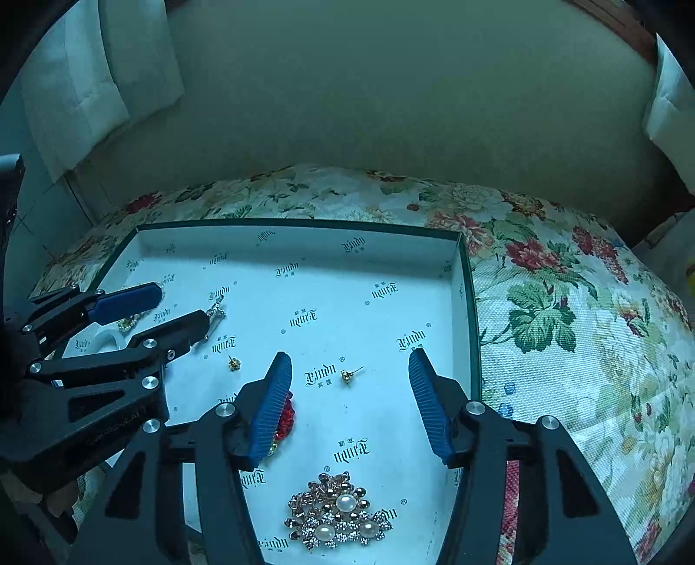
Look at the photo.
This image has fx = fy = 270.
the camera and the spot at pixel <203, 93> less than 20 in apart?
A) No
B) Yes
B

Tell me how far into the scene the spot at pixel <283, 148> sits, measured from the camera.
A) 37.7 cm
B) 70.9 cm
A

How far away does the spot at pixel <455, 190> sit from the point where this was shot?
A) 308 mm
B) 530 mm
A

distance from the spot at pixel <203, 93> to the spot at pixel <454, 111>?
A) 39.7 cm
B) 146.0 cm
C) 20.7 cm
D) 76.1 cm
A

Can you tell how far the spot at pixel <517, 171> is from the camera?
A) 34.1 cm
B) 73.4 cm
A

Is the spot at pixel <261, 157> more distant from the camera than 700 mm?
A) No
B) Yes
A

